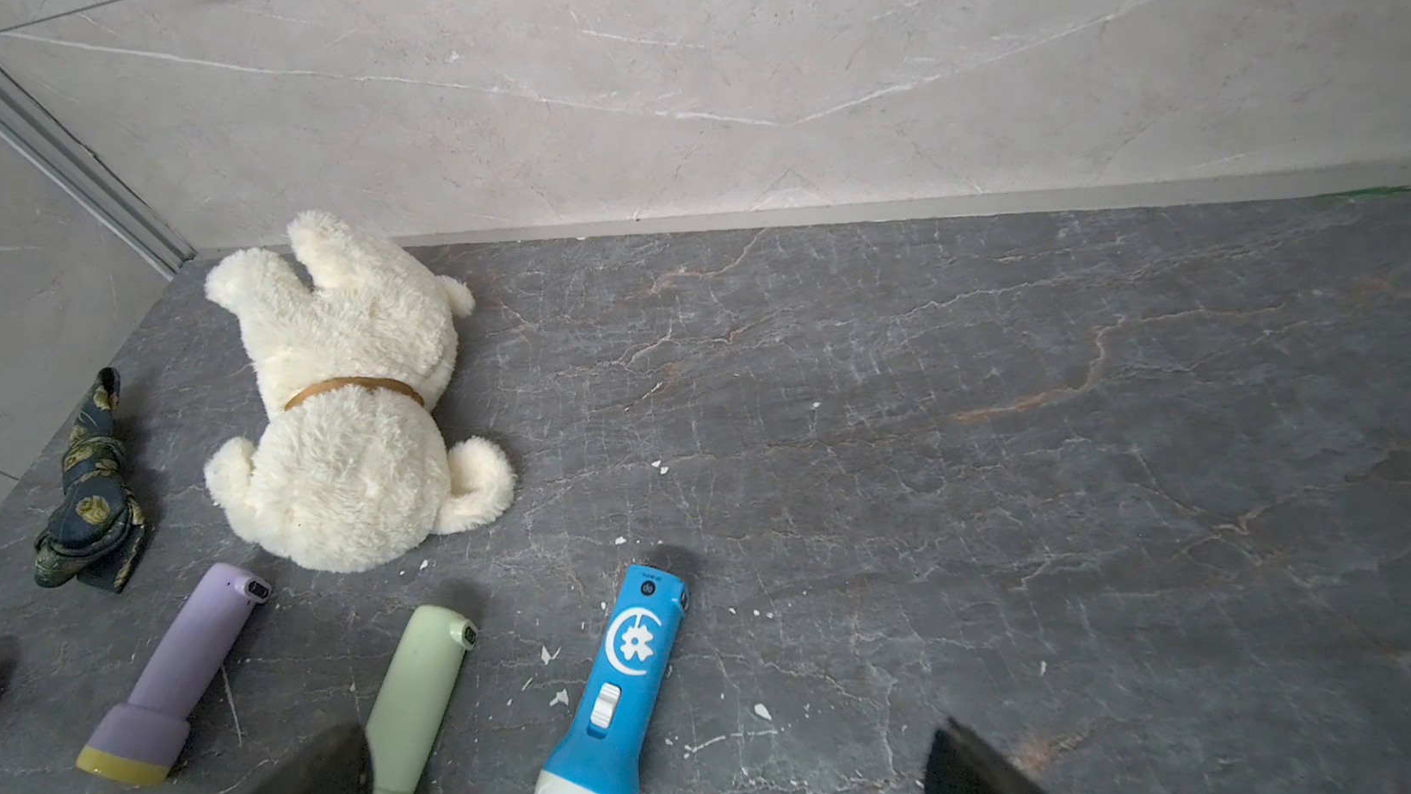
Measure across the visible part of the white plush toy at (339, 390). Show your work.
Real span ≈ 23.6 cm
Edge pixels: (299, 215), (379, 564)
Span in the image = √((379 - 299)² + (564 - 215)²) = 358 px
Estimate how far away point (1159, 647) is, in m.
0.267
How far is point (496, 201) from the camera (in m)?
0.559
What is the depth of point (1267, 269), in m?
0.347
